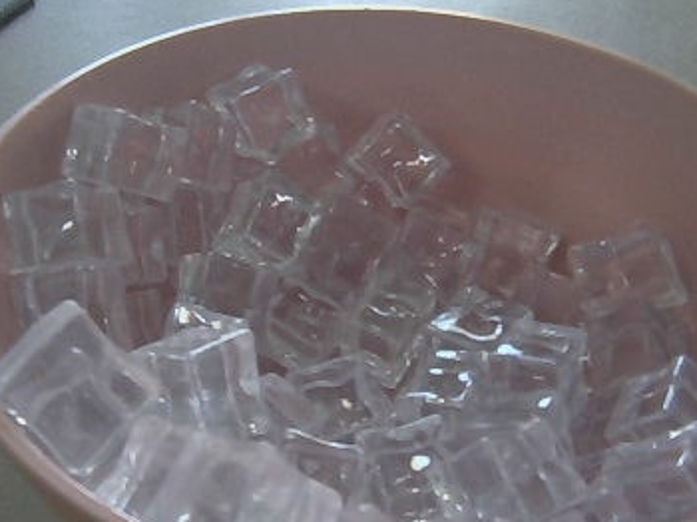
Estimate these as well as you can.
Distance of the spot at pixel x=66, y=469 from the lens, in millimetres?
164mm from the camera.
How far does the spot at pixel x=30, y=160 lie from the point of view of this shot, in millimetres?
The camera is 227mm from the spot at pixel x=30, y=160.
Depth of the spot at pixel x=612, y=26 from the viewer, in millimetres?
Somewhere near 506mm.
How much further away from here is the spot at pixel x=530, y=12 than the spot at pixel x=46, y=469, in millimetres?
364mm farther.
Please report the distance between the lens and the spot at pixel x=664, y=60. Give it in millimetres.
It's roughly 479mm from the lens.
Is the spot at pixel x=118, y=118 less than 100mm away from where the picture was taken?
No.
